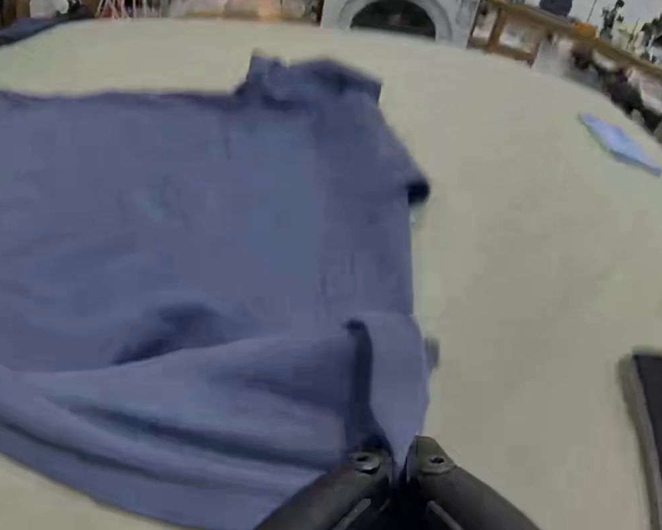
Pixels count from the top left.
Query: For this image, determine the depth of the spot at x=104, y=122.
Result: 39.8 cm.
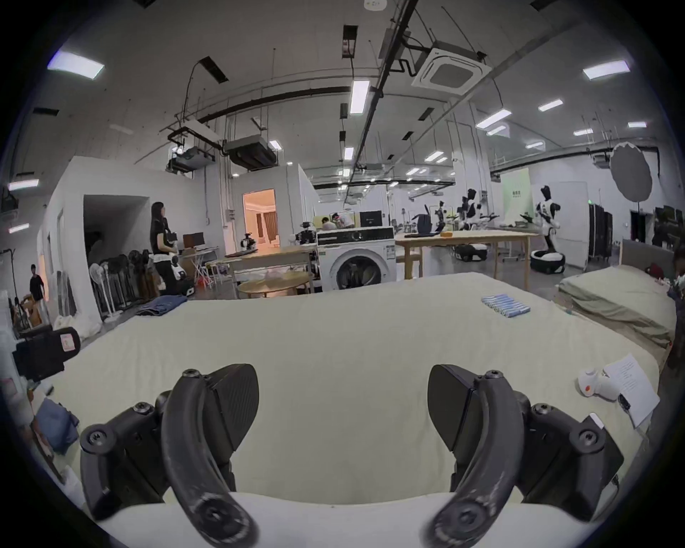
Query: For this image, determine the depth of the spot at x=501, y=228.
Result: 367.1 cm.
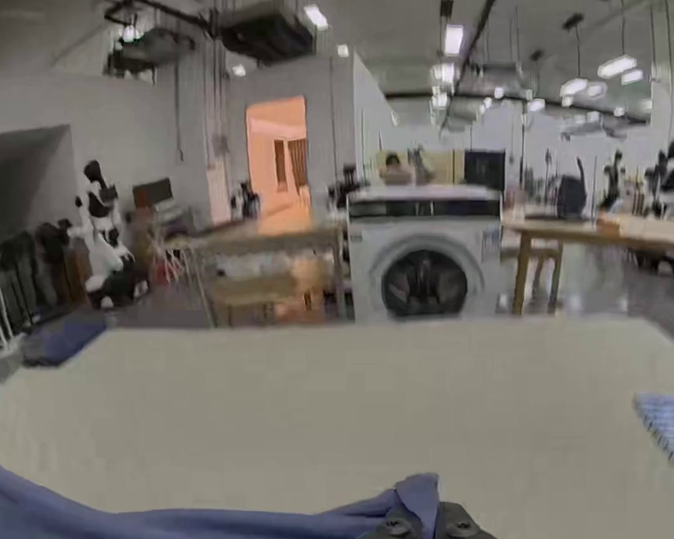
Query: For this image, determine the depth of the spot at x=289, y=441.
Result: 52.8 cm.
